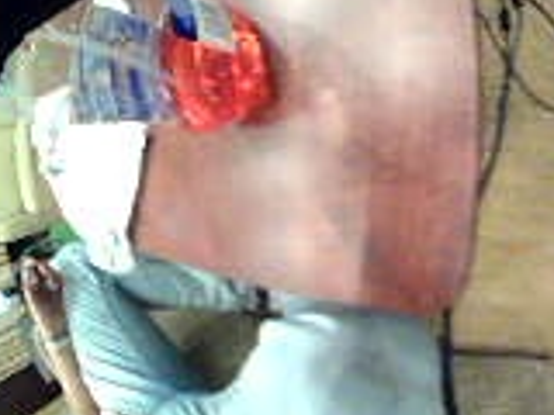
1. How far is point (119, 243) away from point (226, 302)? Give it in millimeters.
388
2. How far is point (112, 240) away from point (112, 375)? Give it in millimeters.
248
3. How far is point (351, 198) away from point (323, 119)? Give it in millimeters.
58
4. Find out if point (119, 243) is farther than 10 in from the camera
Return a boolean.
true
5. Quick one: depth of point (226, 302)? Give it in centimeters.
66.5
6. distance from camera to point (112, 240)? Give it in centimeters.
33.8
